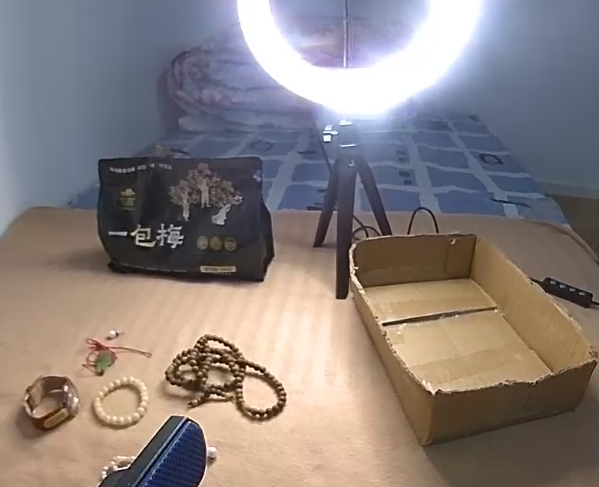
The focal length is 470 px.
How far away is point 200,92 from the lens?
128.4 centimetres

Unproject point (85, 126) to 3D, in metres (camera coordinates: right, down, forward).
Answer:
(-0.491, -0.264, 0.969)

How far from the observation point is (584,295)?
1.653 feet

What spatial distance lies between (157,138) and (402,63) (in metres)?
1.025

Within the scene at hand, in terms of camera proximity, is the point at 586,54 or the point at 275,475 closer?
the point at 275,475

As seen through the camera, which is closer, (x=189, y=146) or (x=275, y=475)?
(x=275, y=475)

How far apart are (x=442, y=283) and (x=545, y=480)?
0.292 m

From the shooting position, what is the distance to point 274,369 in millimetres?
441

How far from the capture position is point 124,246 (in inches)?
23.79

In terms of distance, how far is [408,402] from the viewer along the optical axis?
362 millimetres

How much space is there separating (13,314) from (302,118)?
96.1 centimetres

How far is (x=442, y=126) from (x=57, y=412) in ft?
4.452

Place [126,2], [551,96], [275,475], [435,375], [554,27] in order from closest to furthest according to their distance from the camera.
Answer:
[275,475] < [435,375] < [126,2] < [554,27] < [551,96]

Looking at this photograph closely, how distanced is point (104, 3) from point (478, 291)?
1013mm

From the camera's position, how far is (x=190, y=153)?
115.6cm

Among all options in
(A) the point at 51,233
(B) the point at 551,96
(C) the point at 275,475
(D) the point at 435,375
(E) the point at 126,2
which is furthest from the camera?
(B) the point at 551,96

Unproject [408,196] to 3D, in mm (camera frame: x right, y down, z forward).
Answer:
(202, -89, 862)

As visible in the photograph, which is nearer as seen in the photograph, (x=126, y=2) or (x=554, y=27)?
(x=126, y=2)

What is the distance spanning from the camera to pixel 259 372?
1.437ft

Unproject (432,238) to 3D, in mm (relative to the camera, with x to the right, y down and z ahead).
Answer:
(158, -7, 550)

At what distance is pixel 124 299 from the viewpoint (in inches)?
22.02

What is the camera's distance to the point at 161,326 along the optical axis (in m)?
0.511

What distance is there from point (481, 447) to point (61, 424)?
1.233 feet
